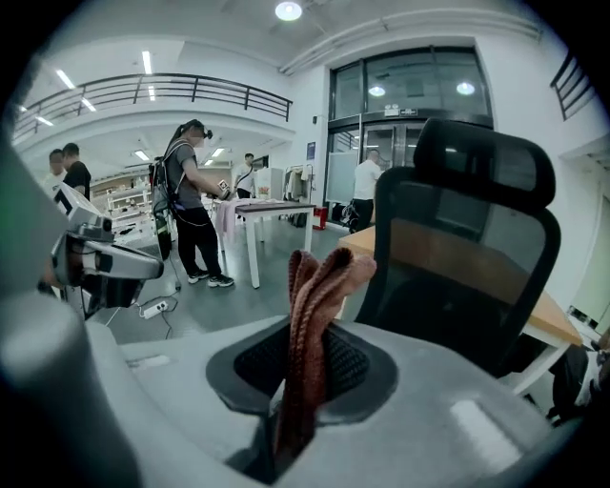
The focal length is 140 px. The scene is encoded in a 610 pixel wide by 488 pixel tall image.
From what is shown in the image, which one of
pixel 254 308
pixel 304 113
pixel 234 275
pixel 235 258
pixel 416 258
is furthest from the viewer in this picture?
pixel 304 113

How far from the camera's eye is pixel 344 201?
3.314m

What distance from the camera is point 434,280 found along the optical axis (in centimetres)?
25.3

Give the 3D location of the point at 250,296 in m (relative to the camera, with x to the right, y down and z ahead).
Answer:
(-0.511, 0.461, 1.203)

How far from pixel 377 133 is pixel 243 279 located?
11.378ft

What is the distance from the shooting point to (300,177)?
10.910ft

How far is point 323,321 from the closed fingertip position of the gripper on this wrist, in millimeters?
29

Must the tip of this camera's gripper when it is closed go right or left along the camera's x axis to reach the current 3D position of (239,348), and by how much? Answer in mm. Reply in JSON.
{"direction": "left", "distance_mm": 23}

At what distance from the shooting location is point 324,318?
0.276 feet

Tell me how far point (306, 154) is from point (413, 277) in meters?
3.815

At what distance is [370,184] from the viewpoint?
6.452 feet

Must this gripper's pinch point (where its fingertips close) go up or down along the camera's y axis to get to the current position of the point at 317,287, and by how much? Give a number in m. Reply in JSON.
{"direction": "up", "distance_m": 0.026}

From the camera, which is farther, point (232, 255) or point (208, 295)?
point (232, 255)

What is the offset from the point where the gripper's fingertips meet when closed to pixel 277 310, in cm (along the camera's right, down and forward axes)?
(-22.9, 46.7, 98.2)

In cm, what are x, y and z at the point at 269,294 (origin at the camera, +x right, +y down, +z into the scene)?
(-34.8, 44.5, 126.1)

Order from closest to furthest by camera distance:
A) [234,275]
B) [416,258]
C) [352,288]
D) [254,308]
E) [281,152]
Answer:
[352,288] < [416,258] < [254,308] < [234,275] < [281,152]

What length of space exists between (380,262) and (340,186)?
3.358 meters

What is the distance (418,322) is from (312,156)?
3742 millimetres

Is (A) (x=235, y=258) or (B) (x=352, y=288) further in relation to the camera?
(A) (x=235, y=258)

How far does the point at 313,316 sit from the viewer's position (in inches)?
3.29

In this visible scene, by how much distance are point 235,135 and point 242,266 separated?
3.397 m

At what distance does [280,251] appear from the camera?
83.47 inches

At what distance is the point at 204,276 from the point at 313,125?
3814 millimetres

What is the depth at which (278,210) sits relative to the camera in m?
1.182

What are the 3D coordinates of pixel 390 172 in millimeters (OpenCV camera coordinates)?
(207, -183, 308)

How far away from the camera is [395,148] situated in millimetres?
2194

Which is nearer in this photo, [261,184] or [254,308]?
[254,308]
